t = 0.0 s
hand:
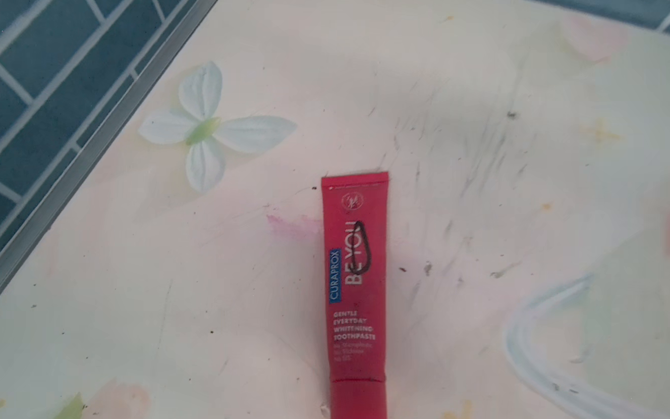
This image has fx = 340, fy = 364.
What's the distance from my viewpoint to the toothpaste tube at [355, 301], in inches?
7.6
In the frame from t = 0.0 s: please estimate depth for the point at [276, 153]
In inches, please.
10.2
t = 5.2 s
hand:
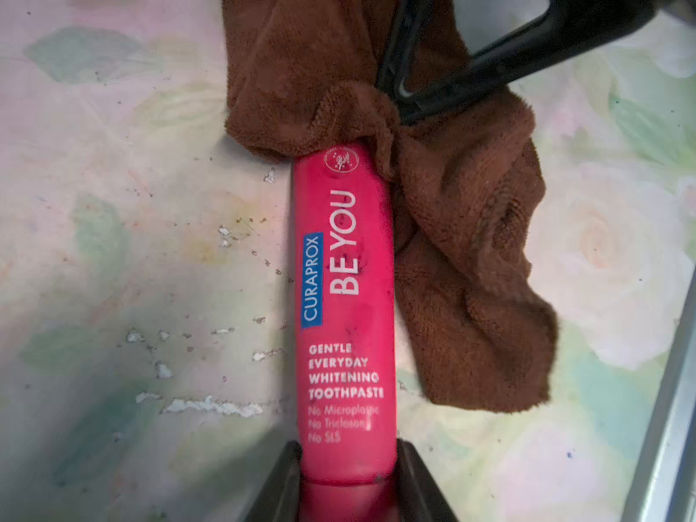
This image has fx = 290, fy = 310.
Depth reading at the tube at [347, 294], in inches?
3.5
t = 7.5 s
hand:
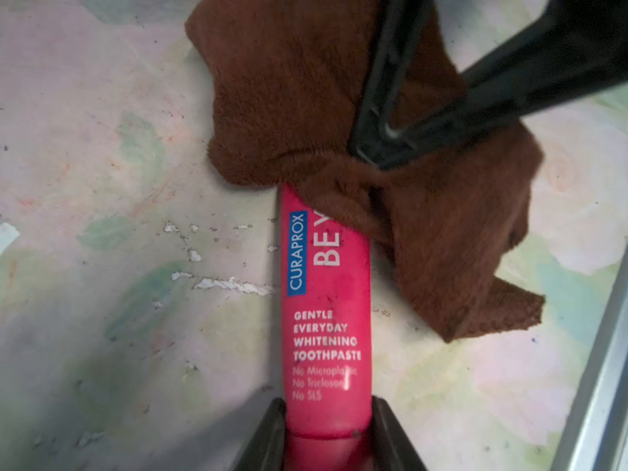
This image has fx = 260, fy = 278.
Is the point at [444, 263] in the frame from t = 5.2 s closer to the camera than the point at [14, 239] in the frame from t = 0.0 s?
Yes
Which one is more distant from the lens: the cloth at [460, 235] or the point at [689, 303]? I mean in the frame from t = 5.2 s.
point at [689, 303]
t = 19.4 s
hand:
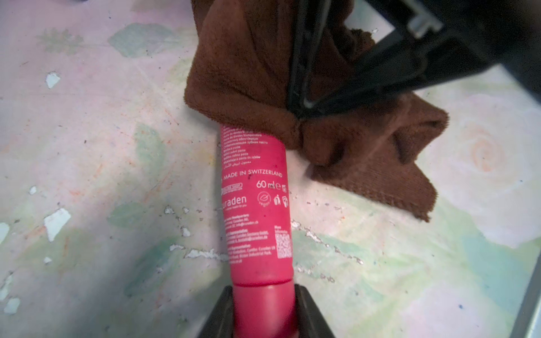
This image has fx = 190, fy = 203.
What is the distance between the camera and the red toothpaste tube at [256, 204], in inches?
3.3
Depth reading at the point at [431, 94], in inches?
5.0
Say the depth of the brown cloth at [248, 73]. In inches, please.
3.4
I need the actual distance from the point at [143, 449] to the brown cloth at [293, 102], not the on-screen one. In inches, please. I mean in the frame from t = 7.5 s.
4.8
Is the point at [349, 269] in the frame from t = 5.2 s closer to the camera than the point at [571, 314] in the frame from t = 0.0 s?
Yes
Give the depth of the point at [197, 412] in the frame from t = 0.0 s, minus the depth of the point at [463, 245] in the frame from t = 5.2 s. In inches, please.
3.3
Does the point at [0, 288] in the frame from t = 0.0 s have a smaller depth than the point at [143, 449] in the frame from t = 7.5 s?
No
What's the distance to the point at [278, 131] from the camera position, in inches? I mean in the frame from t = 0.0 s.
10.5
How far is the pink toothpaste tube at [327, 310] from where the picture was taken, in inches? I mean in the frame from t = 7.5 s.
3.3
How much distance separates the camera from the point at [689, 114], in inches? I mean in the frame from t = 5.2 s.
6.7
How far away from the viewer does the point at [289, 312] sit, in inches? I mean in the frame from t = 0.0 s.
8.1
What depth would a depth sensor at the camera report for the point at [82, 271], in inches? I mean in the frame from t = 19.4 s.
3.9
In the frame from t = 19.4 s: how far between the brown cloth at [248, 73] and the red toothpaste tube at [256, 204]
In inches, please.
2.2
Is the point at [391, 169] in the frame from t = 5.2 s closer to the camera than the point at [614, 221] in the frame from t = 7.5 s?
Yes
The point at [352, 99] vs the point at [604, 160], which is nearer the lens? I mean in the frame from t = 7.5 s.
point at [352, 99]
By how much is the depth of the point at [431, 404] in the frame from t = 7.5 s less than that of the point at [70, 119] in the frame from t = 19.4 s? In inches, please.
0.8
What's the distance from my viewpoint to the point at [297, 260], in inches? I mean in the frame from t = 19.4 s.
4.0
